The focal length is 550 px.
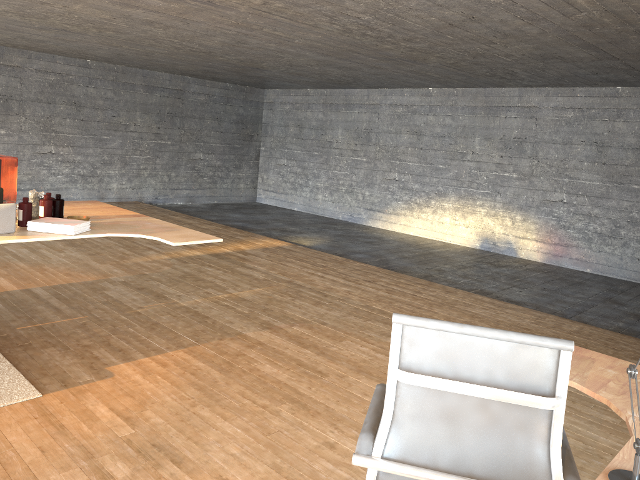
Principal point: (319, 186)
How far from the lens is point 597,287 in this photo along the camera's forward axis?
6861 millimetres

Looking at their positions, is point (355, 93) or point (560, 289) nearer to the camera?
point (560, 289)

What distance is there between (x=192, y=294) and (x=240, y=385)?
5.98ft

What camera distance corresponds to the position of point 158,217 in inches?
353

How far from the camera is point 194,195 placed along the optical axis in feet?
37.9

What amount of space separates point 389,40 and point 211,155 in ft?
22.7

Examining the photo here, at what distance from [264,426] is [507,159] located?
686cm

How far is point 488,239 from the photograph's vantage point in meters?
8.83

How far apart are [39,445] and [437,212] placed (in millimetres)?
7792

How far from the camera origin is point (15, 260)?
5.54m

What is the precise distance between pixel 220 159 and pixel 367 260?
5.63 m

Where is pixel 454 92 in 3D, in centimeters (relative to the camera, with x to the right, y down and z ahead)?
(225, -157, 926)

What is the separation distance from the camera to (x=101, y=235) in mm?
3530

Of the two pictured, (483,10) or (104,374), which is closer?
(104,374)

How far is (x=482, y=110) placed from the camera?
890 cm

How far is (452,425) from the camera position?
1.42 meters

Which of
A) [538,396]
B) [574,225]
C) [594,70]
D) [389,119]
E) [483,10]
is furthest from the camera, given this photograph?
[389,119]

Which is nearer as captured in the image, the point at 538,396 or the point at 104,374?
the point at 538,396

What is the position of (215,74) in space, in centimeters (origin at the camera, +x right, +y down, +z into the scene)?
(-192, -207, 1017)

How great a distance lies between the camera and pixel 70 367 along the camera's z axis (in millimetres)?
3243

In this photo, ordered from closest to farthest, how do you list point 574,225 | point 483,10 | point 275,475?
1. point 275,475
2. point 483,10
3. point 574,225

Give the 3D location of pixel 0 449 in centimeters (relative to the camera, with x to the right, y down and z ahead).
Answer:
(-139, 114, 239)

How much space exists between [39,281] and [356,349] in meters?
2.93
